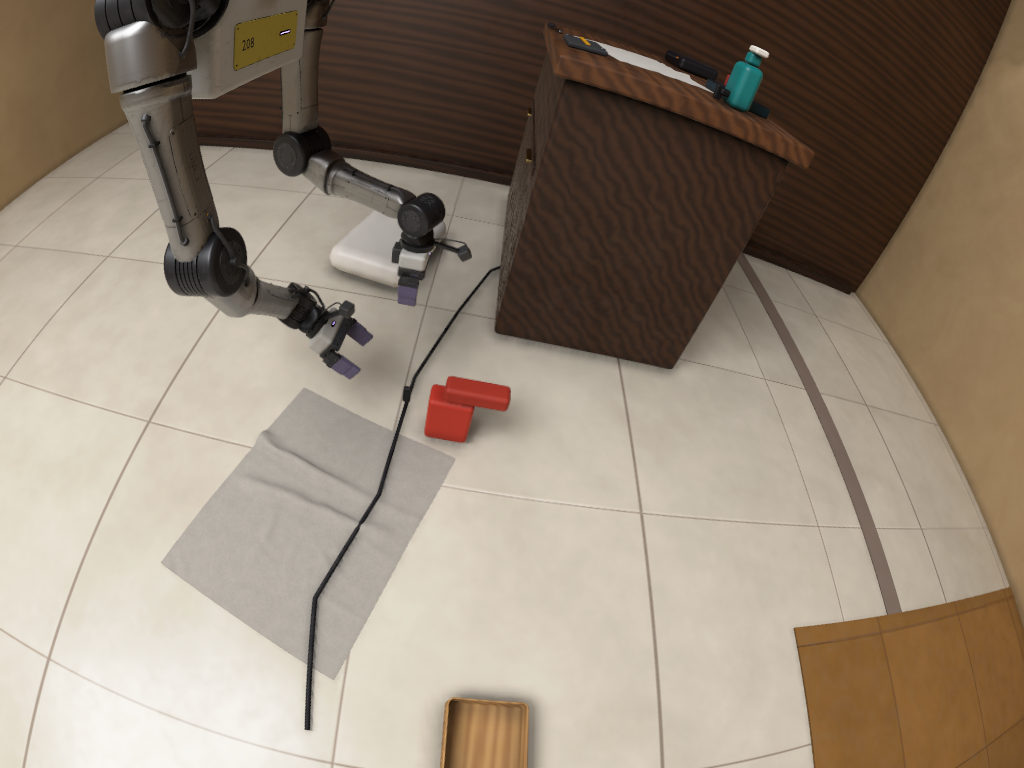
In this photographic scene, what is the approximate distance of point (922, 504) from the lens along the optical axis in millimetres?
1357

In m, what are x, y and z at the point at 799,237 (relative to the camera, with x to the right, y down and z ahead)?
(1.593, -0.812, 2.300)

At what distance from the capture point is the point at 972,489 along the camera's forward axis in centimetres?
149.7

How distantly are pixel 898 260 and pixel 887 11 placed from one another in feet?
4.633

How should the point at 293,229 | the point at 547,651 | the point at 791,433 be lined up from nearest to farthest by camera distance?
the point at 547,651 < the point at 791,433 < the point at 293,229

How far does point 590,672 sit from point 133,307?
5.073ft

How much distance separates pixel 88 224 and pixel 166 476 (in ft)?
4.444

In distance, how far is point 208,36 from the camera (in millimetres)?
425

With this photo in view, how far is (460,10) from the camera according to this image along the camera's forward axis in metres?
1.614

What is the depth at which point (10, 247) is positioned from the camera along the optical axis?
46.12 inches

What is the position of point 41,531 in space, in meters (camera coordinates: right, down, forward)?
(-1.017, 0.319, 0.670)

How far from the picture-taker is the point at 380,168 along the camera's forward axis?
2.036m

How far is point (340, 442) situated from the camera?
104.7 centimetres

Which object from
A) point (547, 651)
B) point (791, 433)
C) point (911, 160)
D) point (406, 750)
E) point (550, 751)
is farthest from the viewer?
point (911, 160)

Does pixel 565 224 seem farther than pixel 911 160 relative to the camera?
No

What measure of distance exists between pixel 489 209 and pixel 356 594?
160.5cm

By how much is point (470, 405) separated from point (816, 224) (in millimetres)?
2321

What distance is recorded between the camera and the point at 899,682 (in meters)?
0.853

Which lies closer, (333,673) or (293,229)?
(333,673)

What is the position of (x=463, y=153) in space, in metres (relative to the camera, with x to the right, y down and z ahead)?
(-0.227, -1.081, 2.110)

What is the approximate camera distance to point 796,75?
1.673m

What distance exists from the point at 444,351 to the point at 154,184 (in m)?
0.916

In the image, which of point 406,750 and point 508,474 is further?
point 508,474
